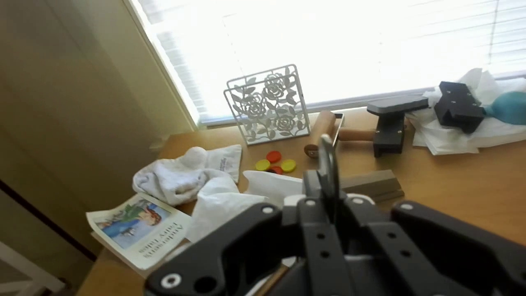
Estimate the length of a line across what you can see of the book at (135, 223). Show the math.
Actual size ≈ 13.7 cm
Edge pixels: (113, 252), (156, 199)
Size in the image = √((156 − 113)² + (252 − 199)²) = 68 px
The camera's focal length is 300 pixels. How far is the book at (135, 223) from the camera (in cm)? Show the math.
Depth = focal length × actual size / size in the image = 300 × 13.7 / 68 = 60.4 cm
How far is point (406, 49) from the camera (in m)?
0.647
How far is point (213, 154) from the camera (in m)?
0.734
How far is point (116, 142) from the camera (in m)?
1.011
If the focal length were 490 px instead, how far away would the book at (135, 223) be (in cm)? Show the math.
Depth = focal length × actual size / size in the image = 490 × 13.7 / 68 = 98.7 cm
